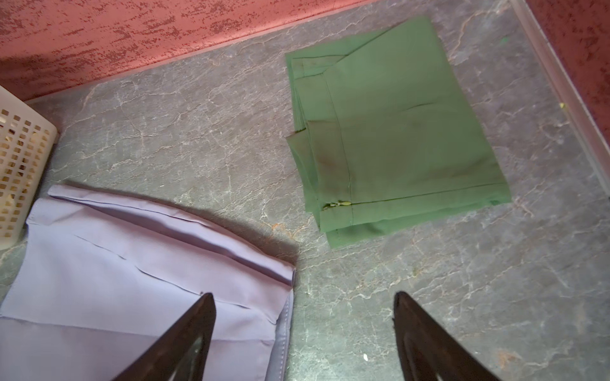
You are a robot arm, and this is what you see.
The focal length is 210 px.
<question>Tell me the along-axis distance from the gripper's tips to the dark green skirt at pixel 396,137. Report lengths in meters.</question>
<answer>0.174 m from the fingertips.</answer>
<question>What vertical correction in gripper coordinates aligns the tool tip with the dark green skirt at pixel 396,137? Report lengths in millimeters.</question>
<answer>It's 27 mm up in the gripper's frame.</answer>
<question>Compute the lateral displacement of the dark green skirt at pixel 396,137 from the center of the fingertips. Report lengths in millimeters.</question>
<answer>104 mm right.</answer>
